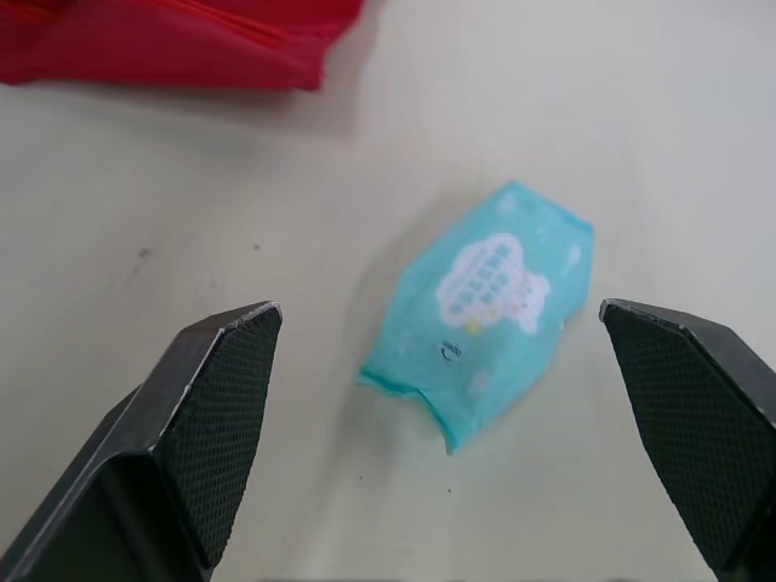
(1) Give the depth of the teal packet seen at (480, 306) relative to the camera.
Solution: 14.8 centimetres
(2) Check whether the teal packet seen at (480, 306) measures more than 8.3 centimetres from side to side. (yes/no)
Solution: no
